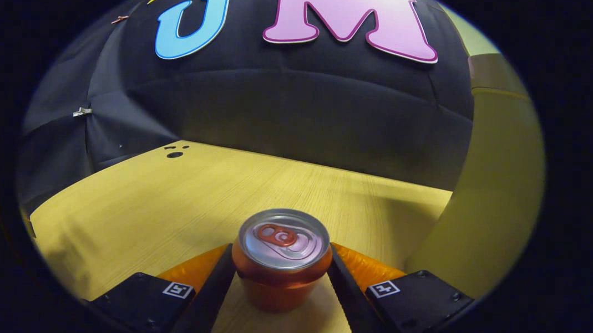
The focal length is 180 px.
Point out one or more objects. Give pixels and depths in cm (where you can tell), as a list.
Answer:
- bin (496,188)
- tabletop (175,200): 27.0 cm
- pop can (282,260): 8.3 cm

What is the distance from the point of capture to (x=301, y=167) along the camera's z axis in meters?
0.47

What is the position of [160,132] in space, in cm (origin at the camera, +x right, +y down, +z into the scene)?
(-54.7, -16.5, 55.5)

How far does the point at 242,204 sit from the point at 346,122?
0.29 meters

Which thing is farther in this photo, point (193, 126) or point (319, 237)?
point (193, 126)

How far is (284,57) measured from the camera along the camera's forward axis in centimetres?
30.9

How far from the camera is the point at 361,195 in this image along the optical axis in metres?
0.36

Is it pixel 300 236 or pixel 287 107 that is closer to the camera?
pixel 300 236

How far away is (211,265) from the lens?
0.09 meters

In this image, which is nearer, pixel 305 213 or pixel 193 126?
pixel 305 213

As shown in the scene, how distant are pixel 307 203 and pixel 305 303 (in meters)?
0.21

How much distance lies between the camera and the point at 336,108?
36.2 centimetres

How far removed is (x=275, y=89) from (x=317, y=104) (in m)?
0.10

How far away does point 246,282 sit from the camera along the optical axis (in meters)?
0.09

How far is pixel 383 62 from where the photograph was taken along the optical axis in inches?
10.24

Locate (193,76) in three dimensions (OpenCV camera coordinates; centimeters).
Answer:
(-28.0, -29.4, 37.5)

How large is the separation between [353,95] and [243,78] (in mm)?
256

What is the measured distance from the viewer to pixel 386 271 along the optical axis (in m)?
0.08
